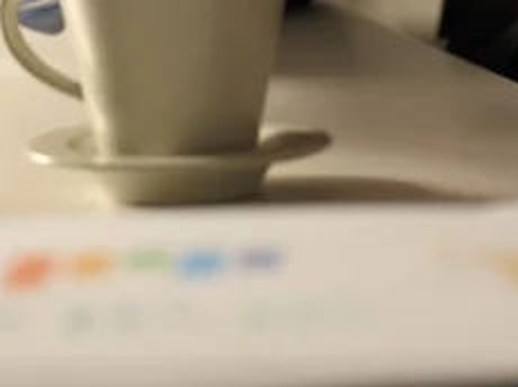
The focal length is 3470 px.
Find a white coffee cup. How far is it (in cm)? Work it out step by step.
Position in the image: (163, 46)
Edges: (1, 19), (275, 61)
Apparent size = √((275 − 1)² + (61 − 19)²) = 277 px
Actual size ≈ 12.9 cm
Distance = focal length × actual size ÷ apparent size = 3470 × 12.9 ÷ 277 = 161.6 cm
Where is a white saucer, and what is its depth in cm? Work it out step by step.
Position in the image: (176, 169)
Edges: (30, 158), (325, 147)
Apparent size = √((325 − 30)² + (158 − 147)²) = 295 px
Actual size ≈ 13.6 cm
Distance = focal length × actual size ÷ apparent size = 3470 × 13.6 ÷ 295 = 160.0 cm
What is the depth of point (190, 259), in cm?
123.1
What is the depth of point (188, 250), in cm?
123.8
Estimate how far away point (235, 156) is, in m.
1.603
